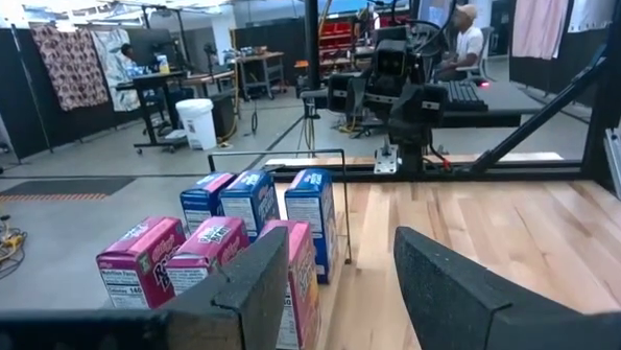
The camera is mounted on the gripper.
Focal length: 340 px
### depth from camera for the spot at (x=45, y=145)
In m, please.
4.849 m

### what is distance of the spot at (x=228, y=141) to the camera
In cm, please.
466.6 cm

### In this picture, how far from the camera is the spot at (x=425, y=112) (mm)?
524 mm

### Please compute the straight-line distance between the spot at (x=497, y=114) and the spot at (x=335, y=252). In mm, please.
876 mm

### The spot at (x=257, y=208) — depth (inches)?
15.6 in

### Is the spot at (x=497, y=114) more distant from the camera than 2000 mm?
no

